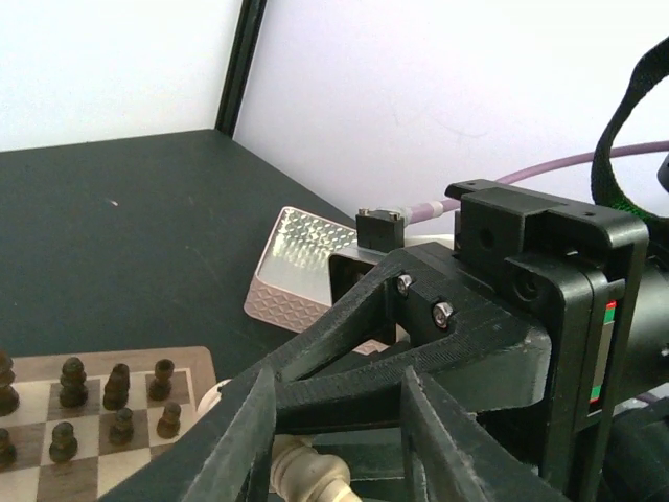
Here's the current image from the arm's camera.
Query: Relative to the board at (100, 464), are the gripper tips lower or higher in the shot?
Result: higher
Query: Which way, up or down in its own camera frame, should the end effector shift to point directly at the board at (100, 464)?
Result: down
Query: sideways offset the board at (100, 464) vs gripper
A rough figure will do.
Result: left 15 centimetres
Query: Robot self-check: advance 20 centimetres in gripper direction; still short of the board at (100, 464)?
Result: no
